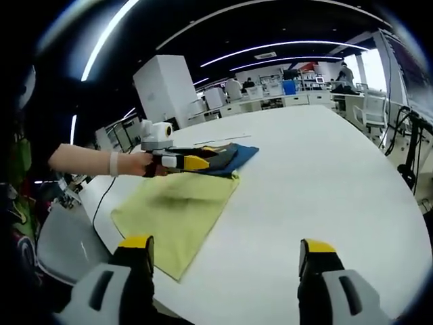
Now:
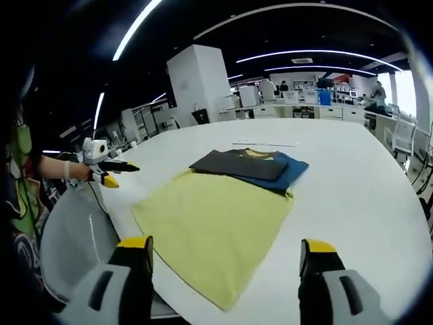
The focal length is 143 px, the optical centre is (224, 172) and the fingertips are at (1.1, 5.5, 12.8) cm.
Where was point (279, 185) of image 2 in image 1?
[227, 171]
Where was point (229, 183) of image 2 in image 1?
[185, 177]
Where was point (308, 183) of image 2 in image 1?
[257, 165]
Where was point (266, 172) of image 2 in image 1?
[217, 162]
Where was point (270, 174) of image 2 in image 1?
[221, 163]
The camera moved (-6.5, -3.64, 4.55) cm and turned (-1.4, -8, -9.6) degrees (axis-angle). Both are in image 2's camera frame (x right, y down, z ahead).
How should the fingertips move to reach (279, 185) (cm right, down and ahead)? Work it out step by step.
Same point in image 1: (227, 171)
Lens distortion: too large to triangulate
Estimated depth ≈ 29.4 cm
Right of the camera ≈ 12.1 cm
Down from the camera ≈ 3.0 cm
From the fingertips = (right, down, depth) − fingertips = (12.1, 3.0, 29.4) − (1.1, 5.5, 12.8) = (11.0, -2.5, 16.6) cm
Would the fingertips close on that exact spot? no
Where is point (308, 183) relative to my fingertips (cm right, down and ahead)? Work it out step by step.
Same point in image 1: (257, 165)
Lens distortion: too large to triangulate
Estimated depth ≈ 28.6 cm
Right of the camera ≈ 19.4 cm
Down from the camera ≈ 2.6 cm
From the fingertips = (right, down, depth) − fingertips = (19.4, 2.6, 28.6) − (1.1, 5.5, 12.8) = (18.3, -2.9, 15.8) cm
Would the fingertips close on that exact spot? no
